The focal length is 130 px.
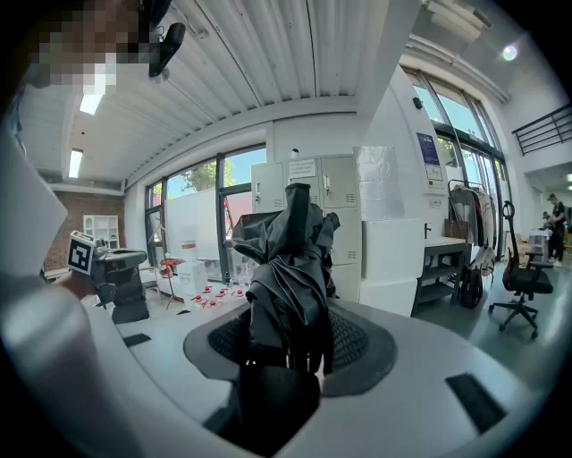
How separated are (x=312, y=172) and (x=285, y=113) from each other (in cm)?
117.4

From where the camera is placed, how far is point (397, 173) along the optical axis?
1.08 metres

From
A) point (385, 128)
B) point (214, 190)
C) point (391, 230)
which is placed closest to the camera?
point (391, 230)

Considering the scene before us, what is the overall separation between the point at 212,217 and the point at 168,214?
1409mm

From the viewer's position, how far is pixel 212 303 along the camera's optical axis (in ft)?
4.40

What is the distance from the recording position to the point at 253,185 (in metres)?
1.19

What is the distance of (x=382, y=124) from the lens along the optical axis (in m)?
1.32

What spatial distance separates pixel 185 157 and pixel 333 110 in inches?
100.85

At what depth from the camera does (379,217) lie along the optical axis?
3.512ft

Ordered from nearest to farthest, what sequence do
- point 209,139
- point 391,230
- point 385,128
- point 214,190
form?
point 391,230 → point 385,128 → point 209,139 → point 214,190

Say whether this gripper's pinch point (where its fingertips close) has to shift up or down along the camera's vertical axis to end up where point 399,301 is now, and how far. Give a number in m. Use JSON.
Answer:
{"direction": "down", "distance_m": 0.563}

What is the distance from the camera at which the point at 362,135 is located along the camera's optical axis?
1390mm

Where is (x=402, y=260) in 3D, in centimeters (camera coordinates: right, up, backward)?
(95.6, -25.7, -91.1)

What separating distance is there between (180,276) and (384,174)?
278.8 cm

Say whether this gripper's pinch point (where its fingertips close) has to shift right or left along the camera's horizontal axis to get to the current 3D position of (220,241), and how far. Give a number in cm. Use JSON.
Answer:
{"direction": "left", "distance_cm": 110.9}

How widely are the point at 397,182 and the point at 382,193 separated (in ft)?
0.89

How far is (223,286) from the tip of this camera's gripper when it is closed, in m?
2.28

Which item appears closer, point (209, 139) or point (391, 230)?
point (391, 230)

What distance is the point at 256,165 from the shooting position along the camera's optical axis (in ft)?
3.84

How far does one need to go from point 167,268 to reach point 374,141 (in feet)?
12.59

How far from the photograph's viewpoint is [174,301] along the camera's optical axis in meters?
1.94

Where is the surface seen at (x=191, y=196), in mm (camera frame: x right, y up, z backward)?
(-1912, 668, -2315)

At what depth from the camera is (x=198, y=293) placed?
1602mm

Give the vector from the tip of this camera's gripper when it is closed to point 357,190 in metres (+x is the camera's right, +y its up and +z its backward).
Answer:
(0.582, 0.380, -0.906)

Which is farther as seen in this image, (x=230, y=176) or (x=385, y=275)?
(x=230, y=176)

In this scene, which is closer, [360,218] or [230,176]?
[360,218]

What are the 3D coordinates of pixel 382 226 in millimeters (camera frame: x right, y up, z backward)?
(748, 25, -946)
